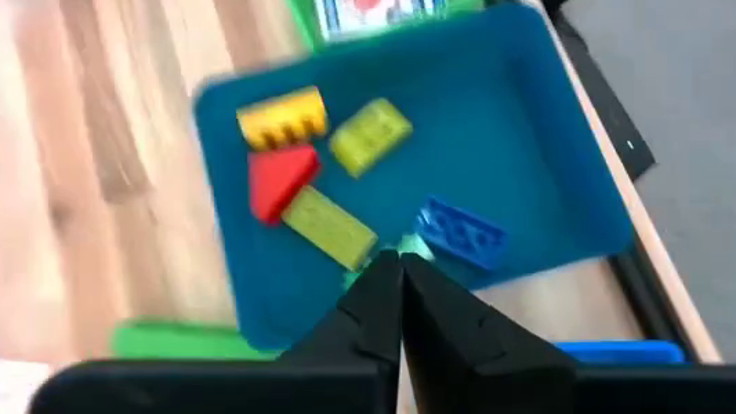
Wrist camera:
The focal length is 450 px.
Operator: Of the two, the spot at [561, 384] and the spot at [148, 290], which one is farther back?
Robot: the spot at [148, 290]
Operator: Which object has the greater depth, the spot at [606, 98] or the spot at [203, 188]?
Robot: the spot at [606, 98]
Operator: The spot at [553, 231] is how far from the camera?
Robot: about 34.6 centimetres
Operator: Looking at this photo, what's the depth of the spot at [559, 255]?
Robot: about 31.8 centimetres
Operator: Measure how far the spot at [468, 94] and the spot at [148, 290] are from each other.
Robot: about 29.8 centimetres
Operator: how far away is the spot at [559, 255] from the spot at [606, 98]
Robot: about 56.0 centimetres
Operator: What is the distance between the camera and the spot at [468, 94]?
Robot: about 37.1 centimetres
